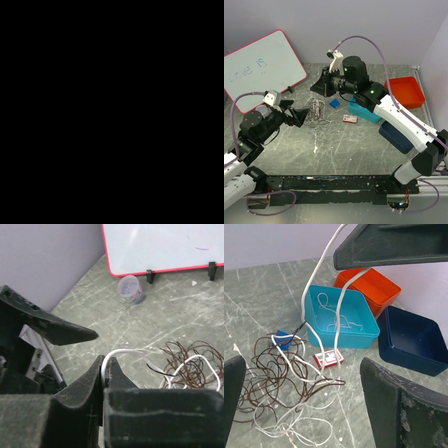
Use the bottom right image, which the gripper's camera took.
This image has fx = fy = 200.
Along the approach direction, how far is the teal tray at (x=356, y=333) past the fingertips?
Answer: 24.9 cm
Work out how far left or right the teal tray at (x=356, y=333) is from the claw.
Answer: Right 12.0 cm
